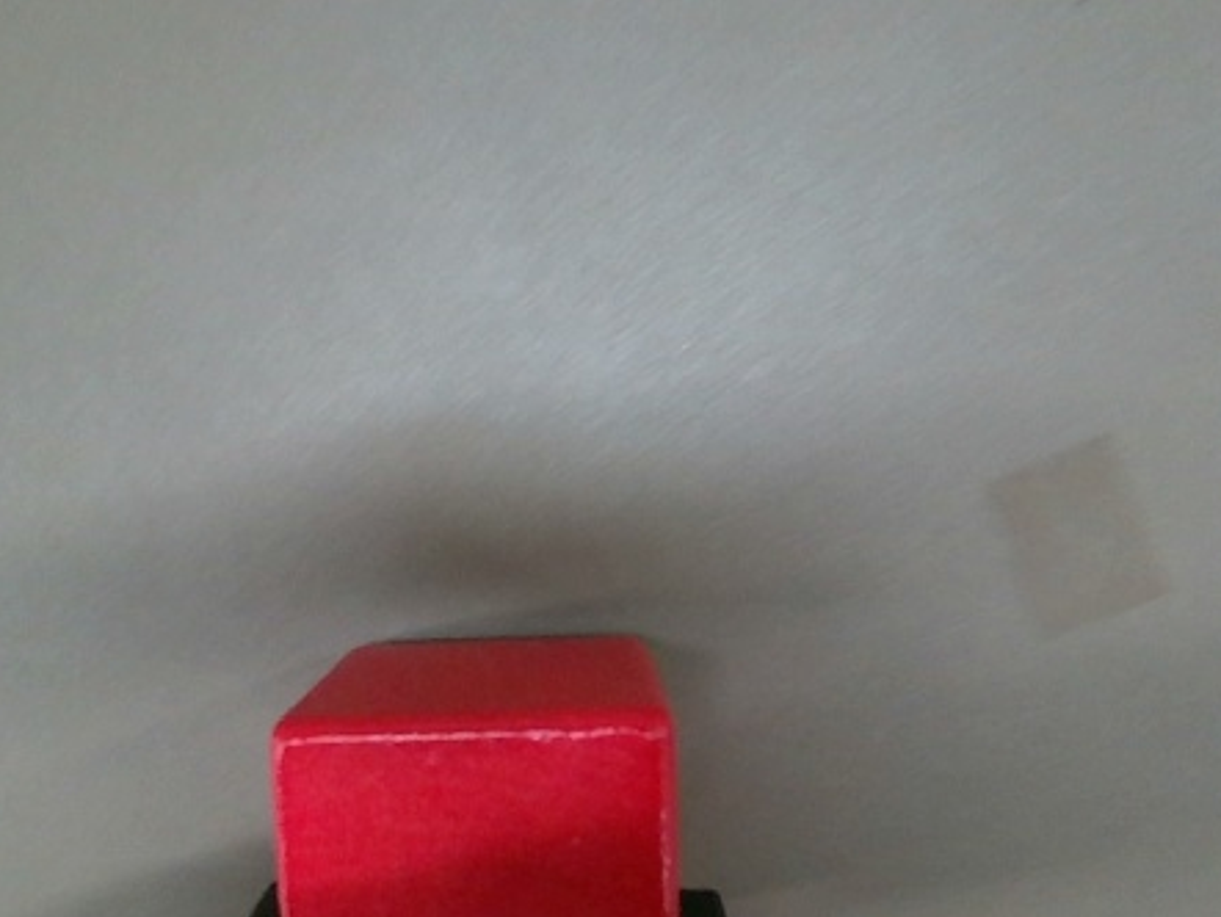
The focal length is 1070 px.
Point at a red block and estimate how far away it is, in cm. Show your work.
Pixel: (473, 791)
Opposite edges: (280, 874), (675, 860)
Apparent span = sqrt((675 - 280)**2 + (874 - 860)**2) = 395 px
True span ~ 4.9 cm
Distance = focal length * true span / apparent span = 1070 * 4.9 / 395 = 13.3 cm
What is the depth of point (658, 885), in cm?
13.4
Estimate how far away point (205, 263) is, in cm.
17.7
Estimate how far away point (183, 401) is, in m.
0.179
